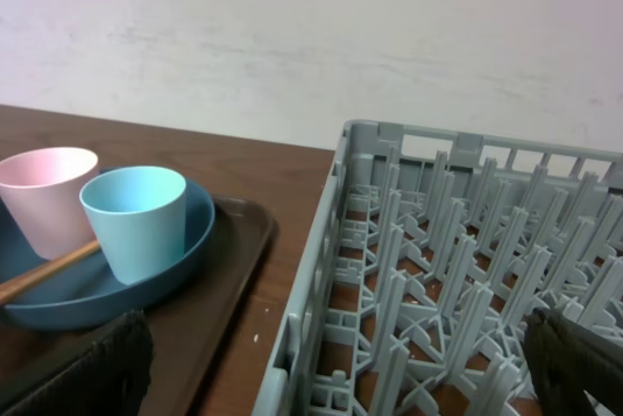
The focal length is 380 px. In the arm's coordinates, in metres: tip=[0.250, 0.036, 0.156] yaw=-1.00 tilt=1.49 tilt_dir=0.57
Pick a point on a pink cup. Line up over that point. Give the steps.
Pink cup: pixel (42, 190)
Going straight down, the gripper lands: below the picture
Gap right in the picture ≈ -0.218 m
Gap up in the picture ≈ 0.188 m
Picture right, in the arm's axes = (cos(yaw), sin(yaw)) = (cos(-1.00), sin(-1.00)) = (0.540, -0.841)
Picture up, in the arm's axes = (-sin(yaw), cos(yaw)) = (0.841, 0.540)
Move = gap right · picture right + gap up · picture up = -0.218 · (0.540, -0.841) + 0.188 · (0.841, 0.540) = (0.040, 0.285) m
New position = tip + move = (0.250, 0.036) + (0.040, 0.285) = (0.290, 0.321) m
Length of the move = √(0.040² + 0.285²) = 0.288 m
Lined up to begin with (within 0.02 m)? 0.288 ≥ 0.02, so no
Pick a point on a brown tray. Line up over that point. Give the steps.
Brown tray: pixel (189, 318)
Going straight down, the gripper lands: below the picture
Gap right in the picture ≈ -0.105 m
Gap up in the picture ≈ 0.153 m
Picture right, in the arm's axes = (cos(yaw), sin(yaw)) = (cos(-1.00), sin(-1.00)) = (0.540, -0.841)
Picture up, in the arm's axes = (-sin(yaw), cos(yaw)) = (0.841, 0.540)
Move = gap right · picture right + gap up · picture up = -0.105 · (0.540, -0.841) + 0.153 · (0.841, 0.540) = (0.072, 0.171) m
New position = tip + move = (0.250, 0.036) + (0.072, 0.171) = (0.322, 0.207) m
Length of the move = √(0.072² + 0.171²) = 0.186 m
Lined up to begin with (within 0.02 m)? 0.186 ≥ 0.02, so no
